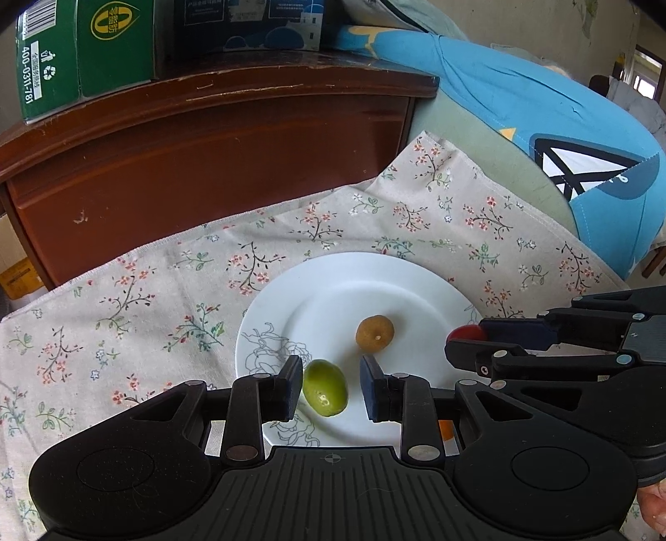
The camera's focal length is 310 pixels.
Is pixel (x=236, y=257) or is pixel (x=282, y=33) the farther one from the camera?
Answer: Pixel (x=282, y=33).
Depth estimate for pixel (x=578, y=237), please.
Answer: 23.2 cm.
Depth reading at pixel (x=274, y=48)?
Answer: 36.3 cm.
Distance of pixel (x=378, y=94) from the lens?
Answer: 29.2 cm.
